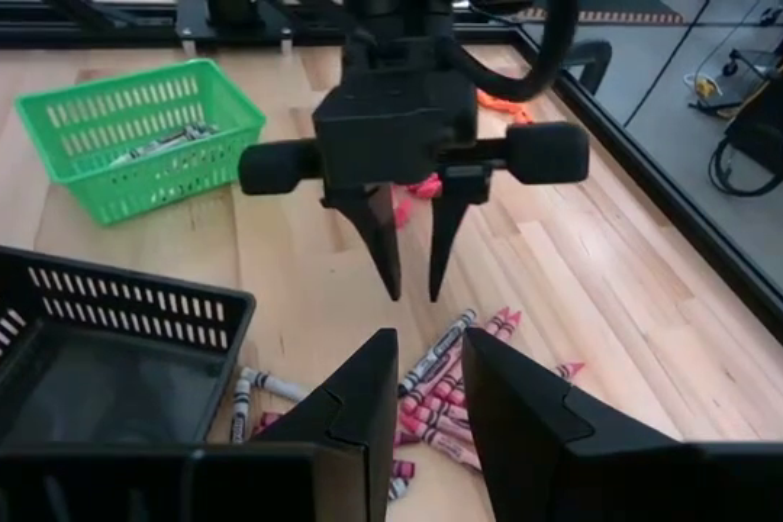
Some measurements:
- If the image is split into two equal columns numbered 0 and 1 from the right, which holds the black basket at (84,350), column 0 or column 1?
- Column 1
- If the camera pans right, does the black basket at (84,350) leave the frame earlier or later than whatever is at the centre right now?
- Earlier
